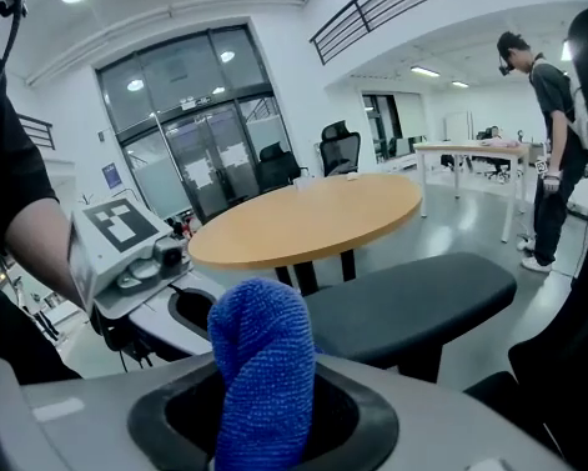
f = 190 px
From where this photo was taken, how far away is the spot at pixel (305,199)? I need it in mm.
about 821 millimetres

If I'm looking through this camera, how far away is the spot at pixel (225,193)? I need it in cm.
about 392.8 centimetres

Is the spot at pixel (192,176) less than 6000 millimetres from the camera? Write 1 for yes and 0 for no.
1

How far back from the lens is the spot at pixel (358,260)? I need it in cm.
about 159.8 centimetres

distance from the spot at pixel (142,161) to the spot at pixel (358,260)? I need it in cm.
about 429.7 centimetres

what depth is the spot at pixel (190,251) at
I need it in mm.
about 595 millimetres

